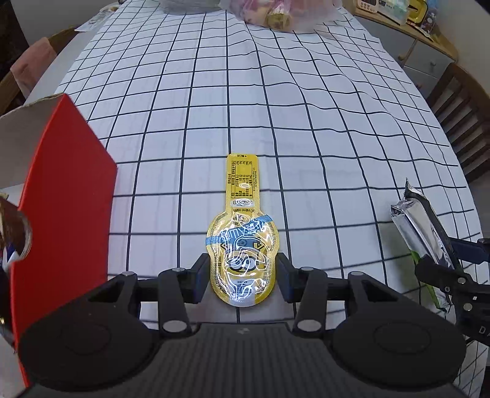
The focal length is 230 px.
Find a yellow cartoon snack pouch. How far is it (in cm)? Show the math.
Position in the image: (243, 244)
Edge pixels: (207, 230), (277, 230)
Apparent size = 277 - 207 = 70 px
Real size: about 4.8 cm
Distance = focal length * real size / apparent size = 230 * 4.8 / 70 = 15.8 cm
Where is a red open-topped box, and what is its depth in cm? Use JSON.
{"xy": [63, 196], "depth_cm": 12.0}
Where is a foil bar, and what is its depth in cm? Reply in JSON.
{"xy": [422, 226], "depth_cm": 13.9}
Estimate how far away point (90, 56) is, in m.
0.307
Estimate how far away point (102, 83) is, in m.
0.269
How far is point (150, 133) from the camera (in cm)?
23.1
